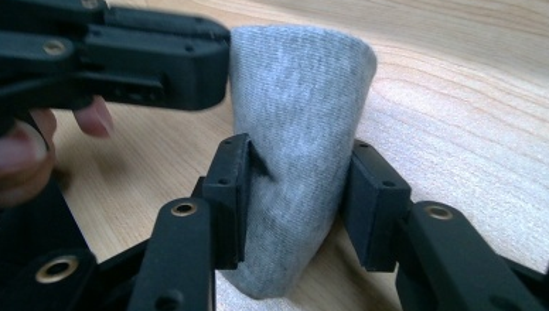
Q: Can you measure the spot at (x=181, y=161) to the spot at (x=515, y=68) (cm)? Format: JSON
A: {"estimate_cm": 14.4}
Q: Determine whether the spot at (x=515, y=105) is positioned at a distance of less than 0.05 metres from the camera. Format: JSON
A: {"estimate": false}
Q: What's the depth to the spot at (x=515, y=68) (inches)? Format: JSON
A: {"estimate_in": 4.5}
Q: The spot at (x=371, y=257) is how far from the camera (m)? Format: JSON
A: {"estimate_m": 0.075}
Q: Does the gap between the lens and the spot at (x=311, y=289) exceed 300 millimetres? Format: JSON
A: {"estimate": false}
